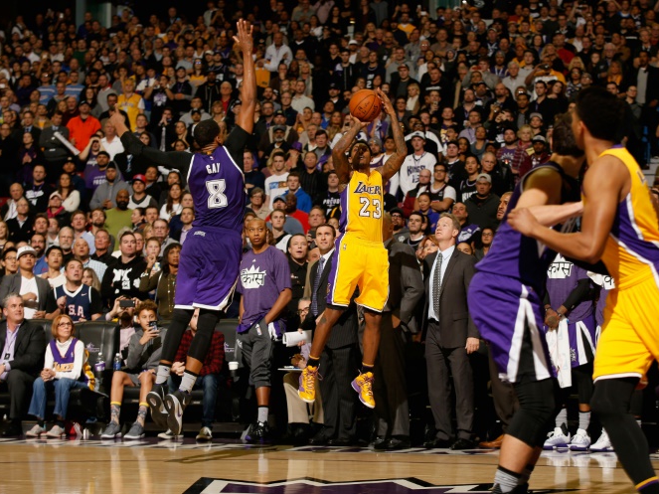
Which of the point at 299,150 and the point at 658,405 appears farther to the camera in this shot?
the point at 299,150

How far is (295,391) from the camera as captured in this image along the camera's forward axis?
18409mm

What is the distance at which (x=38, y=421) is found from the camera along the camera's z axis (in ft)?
66.8

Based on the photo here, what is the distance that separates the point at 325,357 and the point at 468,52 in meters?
14.7

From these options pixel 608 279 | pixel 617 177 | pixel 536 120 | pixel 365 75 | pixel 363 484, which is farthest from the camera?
pixel 365 75

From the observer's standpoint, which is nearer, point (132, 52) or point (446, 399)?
point (446, 399)

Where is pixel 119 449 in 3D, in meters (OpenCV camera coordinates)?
(-1.74, 1.68, 16.01)

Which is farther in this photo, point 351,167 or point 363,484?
point 351,167

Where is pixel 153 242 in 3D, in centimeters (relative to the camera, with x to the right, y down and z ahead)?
(-215, -6, 2353)

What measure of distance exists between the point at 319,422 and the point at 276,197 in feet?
27.4

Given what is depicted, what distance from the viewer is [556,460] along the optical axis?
48.0 ft

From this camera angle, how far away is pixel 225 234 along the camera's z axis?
49.4ft

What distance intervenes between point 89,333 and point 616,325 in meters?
12.8

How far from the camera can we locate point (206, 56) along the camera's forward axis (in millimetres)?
35831

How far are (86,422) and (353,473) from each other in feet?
25.3

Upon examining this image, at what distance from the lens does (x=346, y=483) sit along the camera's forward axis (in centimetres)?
1174

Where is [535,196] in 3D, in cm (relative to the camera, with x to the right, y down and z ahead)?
(96, -24, 901)

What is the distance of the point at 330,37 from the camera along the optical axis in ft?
118

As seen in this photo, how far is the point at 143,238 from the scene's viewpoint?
25.4 m

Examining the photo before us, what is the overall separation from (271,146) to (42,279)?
26.0 feet

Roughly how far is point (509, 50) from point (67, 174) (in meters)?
7.58

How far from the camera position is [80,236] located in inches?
1081

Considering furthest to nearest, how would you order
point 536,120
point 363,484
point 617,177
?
point 536,120 → point 363,484 → point 617,177
